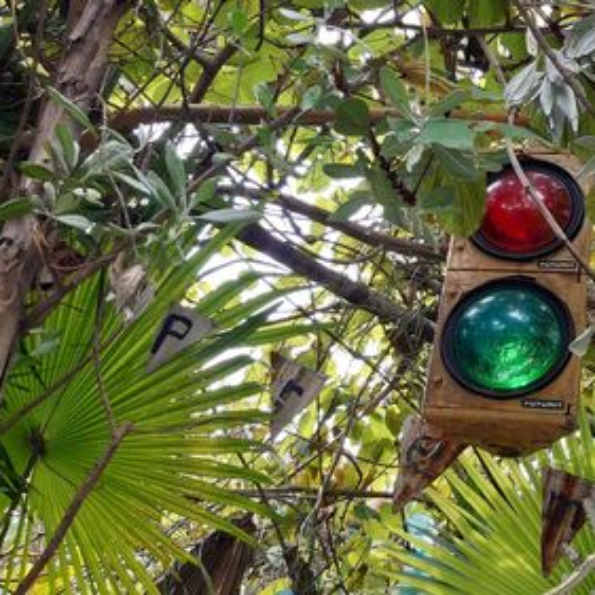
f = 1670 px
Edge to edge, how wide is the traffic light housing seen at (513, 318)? 23cm.
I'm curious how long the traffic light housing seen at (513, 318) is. 47cm.
